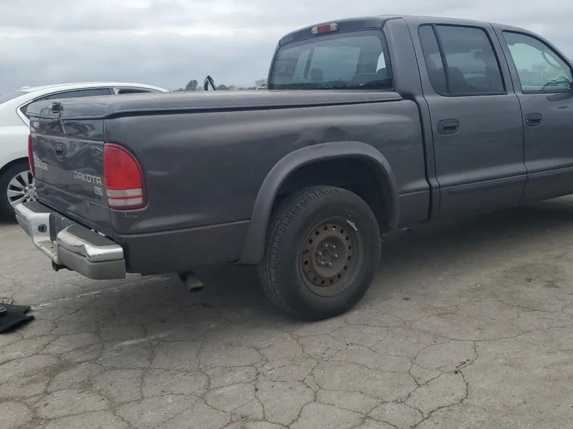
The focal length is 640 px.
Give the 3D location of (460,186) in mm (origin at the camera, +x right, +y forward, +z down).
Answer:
(1227, 4440, -201)

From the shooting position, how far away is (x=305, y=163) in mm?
3656

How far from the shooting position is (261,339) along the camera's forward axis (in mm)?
3776

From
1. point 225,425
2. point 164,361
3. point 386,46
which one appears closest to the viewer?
point 225,425

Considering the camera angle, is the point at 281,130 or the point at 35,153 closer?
the point at 281,130

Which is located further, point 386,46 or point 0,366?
point 386,46

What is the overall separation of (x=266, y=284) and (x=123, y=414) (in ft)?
3.64

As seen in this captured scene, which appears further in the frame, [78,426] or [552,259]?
[552,259]

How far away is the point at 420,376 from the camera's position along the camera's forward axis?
3.15 m

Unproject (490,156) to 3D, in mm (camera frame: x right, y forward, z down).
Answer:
(1500, 4610, -431)

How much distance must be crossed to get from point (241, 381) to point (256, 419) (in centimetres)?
40

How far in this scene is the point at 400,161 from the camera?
4.11 meters

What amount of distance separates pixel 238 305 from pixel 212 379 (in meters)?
1.08

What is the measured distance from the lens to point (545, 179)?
5.01 m

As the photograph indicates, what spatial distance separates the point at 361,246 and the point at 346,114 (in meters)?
0.84

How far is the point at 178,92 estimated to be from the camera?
3.96 metres

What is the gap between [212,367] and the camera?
3.46m

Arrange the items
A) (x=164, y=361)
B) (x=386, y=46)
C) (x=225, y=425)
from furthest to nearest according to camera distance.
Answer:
(x=386, y=46), (x=164, y=361), (x=225, y=425)

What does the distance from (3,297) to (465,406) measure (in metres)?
3.50

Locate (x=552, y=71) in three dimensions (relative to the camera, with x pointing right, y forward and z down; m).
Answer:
(2.23, 5.22, -1.20)

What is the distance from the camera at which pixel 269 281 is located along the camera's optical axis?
3.73 m

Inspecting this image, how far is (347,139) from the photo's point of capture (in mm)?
3856

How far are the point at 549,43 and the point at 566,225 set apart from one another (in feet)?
5.70
